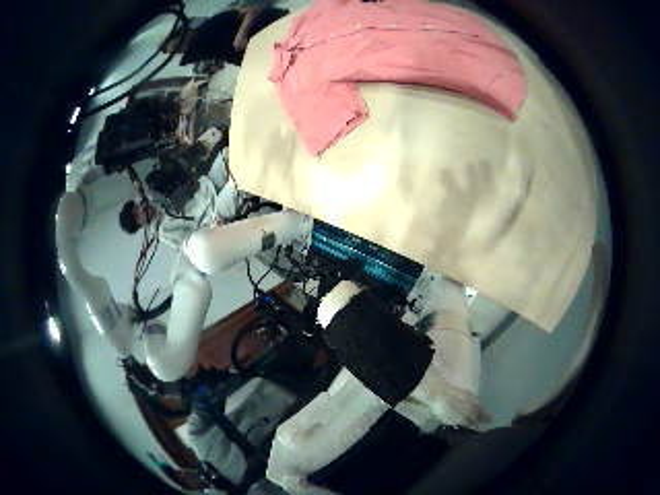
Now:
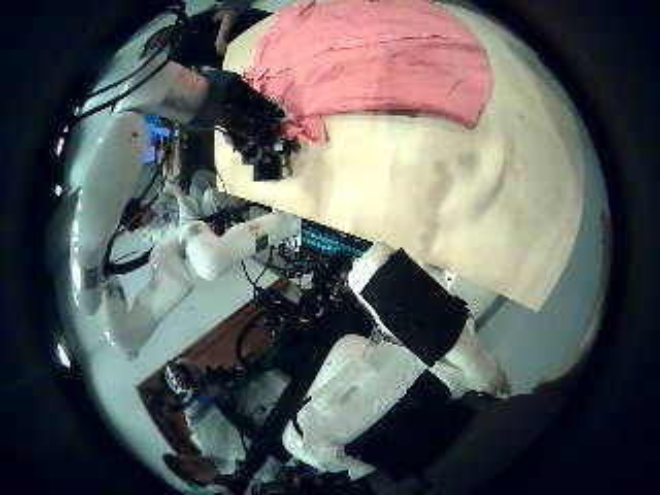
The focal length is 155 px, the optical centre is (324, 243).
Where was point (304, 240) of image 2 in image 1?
[313, 242]
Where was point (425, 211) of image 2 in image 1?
[451, 217]
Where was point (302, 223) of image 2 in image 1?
[313, 224]
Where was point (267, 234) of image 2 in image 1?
[274, 232]
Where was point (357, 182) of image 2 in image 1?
[378, 182]
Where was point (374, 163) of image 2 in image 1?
[397, 162]
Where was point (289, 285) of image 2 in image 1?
[294, 290]
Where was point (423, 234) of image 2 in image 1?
[445, 244]
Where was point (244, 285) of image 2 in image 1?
[245, 284]
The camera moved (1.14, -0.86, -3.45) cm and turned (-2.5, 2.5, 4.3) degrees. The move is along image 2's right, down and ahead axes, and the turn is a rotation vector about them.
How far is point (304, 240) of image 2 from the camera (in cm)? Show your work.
Match in image 1: (313, 242)
Lens distortion: small
With the camera's turn undone = (313, 242) rotated by (2.5, -2.5, -4.3) degrees = (306, 236)
Shift in y = 236 - 240 = -4 px, too small to triangulate
Estimated depth ≈ 53.2 cm
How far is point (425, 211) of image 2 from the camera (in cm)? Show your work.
Match in image 1: (451, 217)
Lens distortion: too large to triangulate
Estimated depth ≈ 25.7 cm
